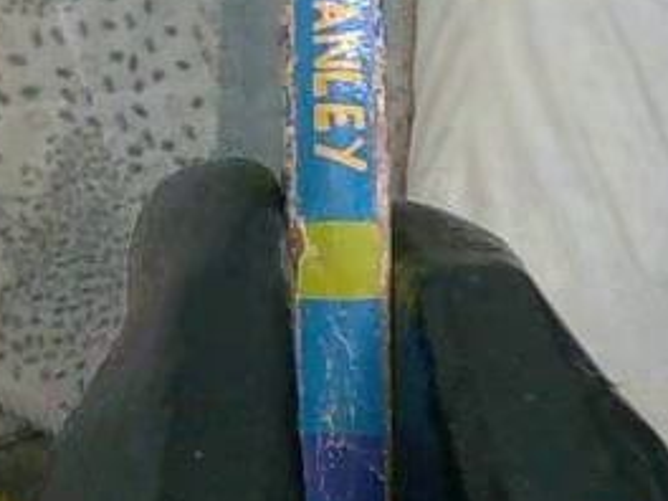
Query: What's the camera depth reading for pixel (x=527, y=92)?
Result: 22.4 inches
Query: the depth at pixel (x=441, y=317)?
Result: 2.9 inches
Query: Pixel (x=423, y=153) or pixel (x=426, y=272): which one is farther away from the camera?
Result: pixel (x=423, y=153)
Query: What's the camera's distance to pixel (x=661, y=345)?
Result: 20.0 inches
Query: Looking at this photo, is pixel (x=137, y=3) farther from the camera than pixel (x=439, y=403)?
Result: yes
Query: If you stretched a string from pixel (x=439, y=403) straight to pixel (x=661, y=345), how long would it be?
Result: 18.3 inches
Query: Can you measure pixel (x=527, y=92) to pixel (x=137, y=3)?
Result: 8.6 inches
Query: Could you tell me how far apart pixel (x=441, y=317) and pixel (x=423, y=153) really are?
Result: 20.7 inches
